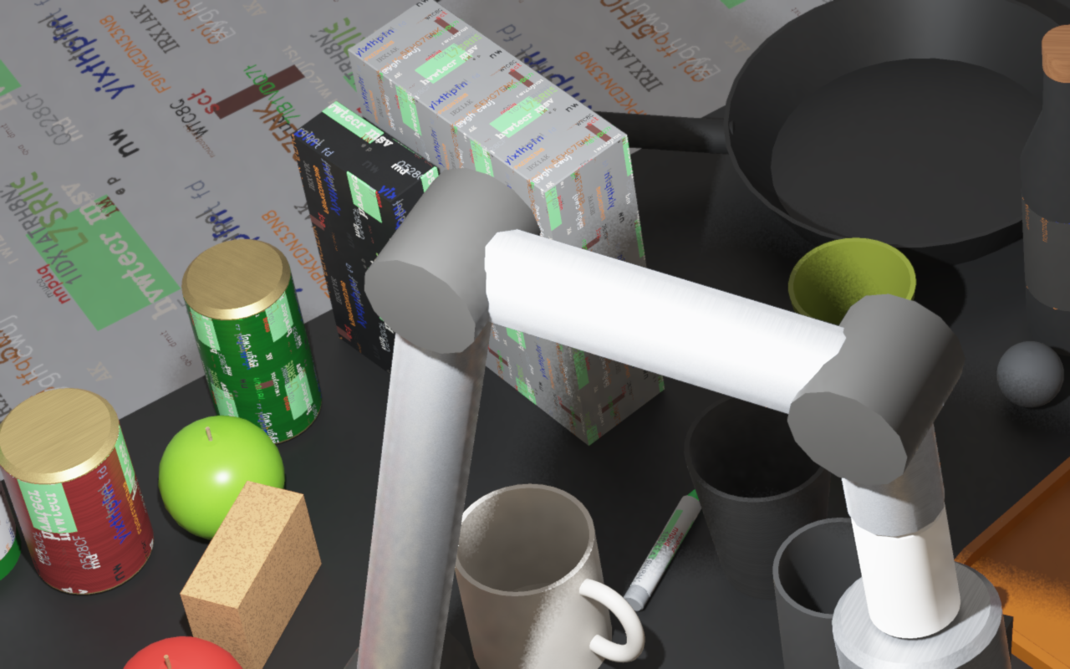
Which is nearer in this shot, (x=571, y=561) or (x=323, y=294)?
(x=571, y=561)

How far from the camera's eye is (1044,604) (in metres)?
2.124

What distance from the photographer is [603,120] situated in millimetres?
2128

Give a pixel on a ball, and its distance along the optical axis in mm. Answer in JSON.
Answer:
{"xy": [1030, 374], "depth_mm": 2201}

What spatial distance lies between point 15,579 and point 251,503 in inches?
6.70

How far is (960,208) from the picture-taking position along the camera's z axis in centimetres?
234.4

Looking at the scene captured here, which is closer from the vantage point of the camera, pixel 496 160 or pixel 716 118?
pixel 496 160

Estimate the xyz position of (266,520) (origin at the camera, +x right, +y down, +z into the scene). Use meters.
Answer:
(-0.156, 0.108, 2.157)

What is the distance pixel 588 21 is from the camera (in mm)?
3775

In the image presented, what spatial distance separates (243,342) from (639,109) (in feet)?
4.946

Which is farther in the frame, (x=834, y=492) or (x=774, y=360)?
(x=834, y=492)

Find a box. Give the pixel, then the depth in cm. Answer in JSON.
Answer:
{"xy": [252, 574], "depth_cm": 213.1}

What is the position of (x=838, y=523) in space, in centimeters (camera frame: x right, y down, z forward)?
(16.8, 10.5, 206.0)

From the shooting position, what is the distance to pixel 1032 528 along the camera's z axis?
216.3 centimetres

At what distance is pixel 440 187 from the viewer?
5.626 feet

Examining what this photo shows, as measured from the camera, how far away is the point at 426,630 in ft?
6.372

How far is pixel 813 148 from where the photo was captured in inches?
94.39

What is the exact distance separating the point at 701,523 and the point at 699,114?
149.8cm

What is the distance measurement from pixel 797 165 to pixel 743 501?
37.8 centimetres
